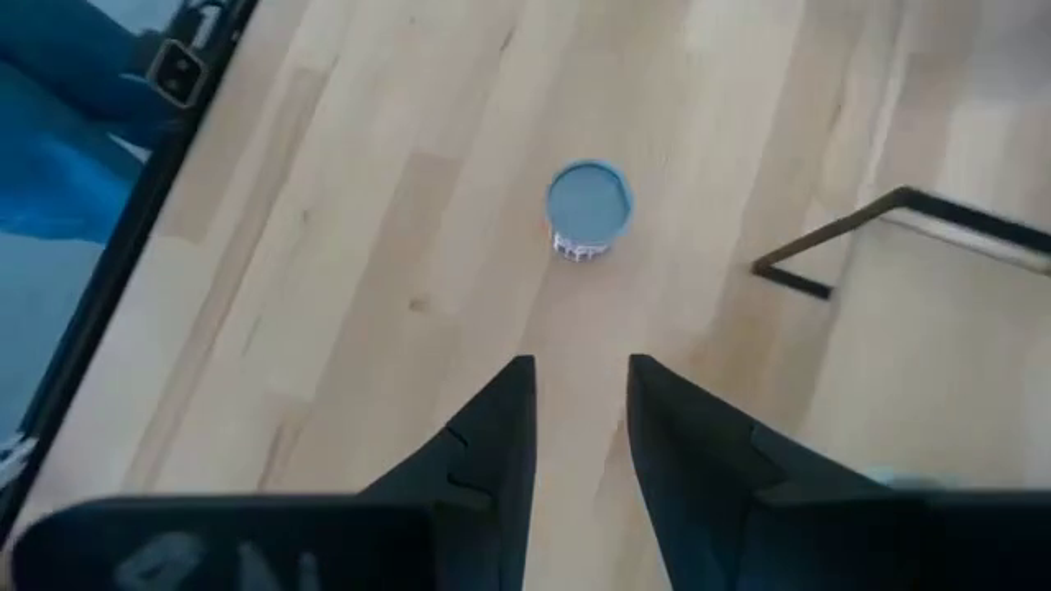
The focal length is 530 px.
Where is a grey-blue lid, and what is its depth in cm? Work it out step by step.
Location: (588, 194)
Edges: (547, 202), (633, 202)
Apparent size = 633 − 547 = 86 px
Physical size ≈ 6.1 cm
Distance from the camera = focal length × physical size ÷ apparent size = 530 × 6.1 ÷ 86 = 37.6 cm
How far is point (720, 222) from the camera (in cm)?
43.6
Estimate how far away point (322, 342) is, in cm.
42.9
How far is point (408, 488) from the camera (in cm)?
5.7
